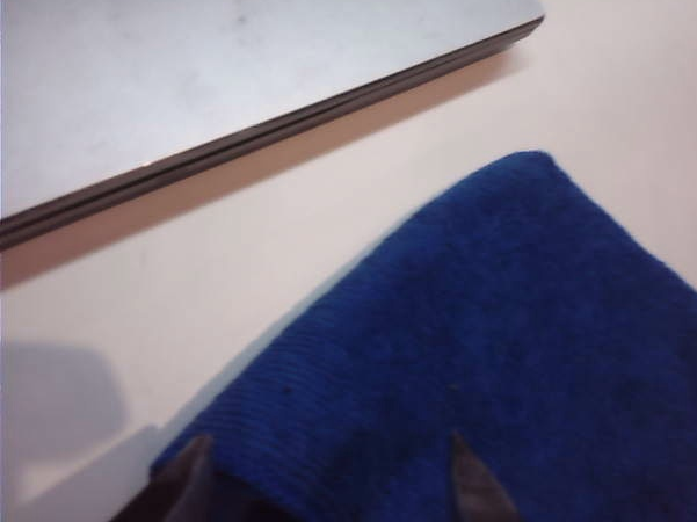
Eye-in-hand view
Which way is the blue rag from the fingertips, left or right, and how far (inches)? A rough figure will do. Reply in plain English.
Answer:
My estimate is 2 in to the right.
What's the approach-axis offset to the blue rag from the fingertips (inches)? A rough figure will do. Reply in plain English.
Answer:
Around 3 in to go.
